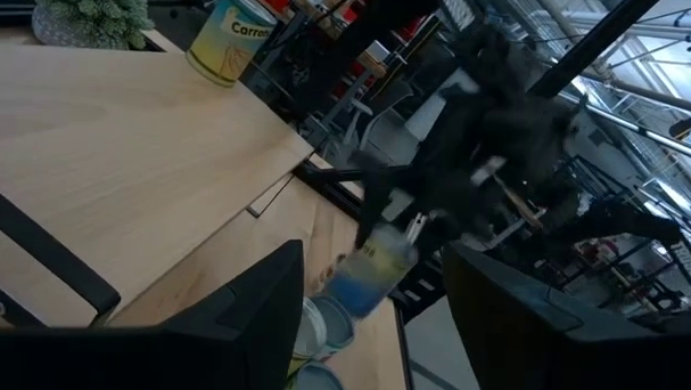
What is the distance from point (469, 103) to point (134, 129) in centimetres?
31.6

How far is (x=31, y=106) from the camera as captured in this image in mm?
231

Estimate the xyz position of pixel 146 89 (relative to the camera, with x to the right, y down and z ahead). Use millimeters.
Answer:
(-182, -96, 335)

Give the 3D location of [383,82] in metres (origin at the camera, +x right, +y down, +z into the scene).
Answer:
(0.322, -0.962, 3.161)

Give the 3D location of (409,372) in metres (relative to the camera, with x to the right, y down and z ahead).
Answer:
(0.097, 0.270, 0.559)

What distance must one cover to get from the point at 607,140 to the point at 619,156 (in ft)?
0.75

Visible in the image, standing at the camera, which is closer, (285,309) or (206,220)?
(285,309)

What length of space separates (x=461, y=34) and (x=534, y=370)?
1.495 ft

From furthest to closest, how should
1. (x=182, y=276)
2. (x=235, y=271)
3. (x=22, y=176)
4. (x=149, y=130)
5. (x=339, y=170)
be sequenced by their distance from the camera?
(x=339, y=170) > (x=235, y=271) > (x=182, y=276) > (x=149, y=130) > (x=22, y=176)

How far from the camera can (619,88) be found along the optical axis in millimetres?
3981

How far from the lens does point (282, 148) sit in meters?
0.45

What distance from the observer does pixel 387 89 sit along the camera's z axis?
10.366 ft

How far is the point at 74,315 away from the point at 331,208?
63.6 centimetres

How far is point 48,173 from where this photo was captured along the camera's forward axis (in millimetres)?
206

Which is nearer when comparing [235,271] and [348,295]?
[348,295]

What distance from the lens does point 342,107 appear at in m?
3.07

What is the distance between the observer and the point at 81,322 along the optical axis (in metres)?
0.17

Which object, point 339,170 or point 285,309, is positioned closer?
point 285,309

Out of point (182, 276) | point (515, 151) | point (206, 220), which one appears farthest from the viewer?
point (182, 276)

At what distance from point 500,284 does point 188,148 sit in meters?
0.30

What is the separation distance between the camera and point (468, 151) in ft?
1.27

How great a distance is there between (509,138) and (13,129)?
1.231ft

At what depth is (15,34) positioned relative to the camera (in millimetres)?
493
